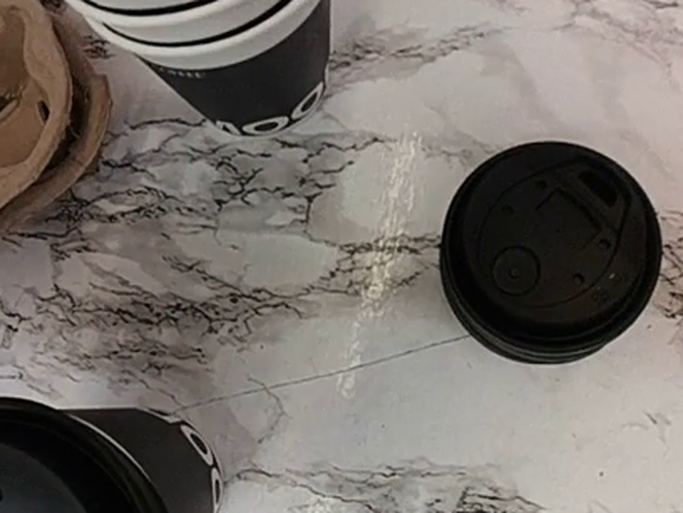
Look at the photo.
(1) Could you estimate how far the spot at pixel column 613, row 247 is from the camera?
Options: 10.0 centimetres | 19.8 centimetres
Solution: 19.8 centimetres
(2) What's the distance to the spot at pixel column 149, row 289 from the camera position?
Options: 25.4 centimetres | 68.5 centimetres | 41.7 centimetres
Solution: 25.4 centimetres
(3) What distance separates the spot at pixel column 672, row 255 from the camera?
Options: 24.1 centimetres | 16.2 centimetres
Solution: 24.1 centimetres
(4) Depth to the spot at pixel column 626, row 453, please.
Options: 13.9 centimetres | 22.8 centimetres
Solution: 22.8 centimetres
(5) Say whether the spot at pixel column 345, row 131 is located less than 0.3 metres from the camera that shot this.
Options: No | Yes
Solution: Yes
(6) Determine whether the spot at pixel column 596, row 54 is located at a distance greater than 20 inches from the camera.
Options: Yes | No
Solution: No
